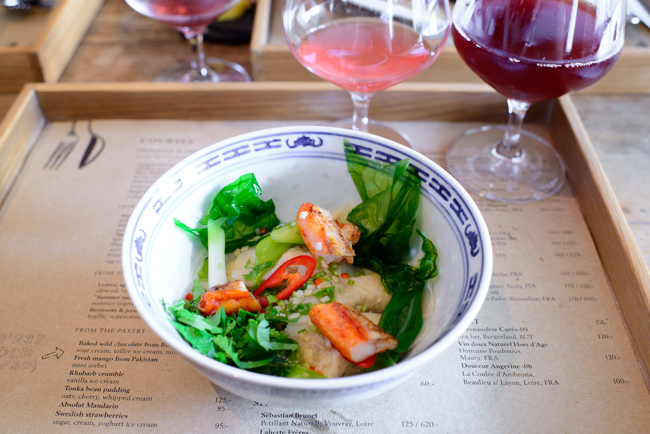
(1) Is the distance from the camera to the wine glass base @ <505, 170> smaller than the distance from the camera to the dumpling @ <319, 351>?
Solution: no
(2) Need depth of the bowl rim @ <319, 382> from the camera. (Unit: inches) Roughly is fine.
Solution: 9 in
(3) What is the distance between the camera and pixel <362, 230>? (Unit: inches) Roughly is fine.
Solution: 13 in
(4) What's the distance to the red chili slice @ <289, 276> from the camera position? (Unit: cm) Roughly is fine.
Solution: 32 cm
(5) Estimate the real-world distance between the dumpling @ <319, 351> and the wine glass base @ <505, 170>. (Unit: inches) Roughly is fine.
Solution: 8 in
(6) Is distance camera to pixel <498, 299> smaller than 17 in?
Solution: yes
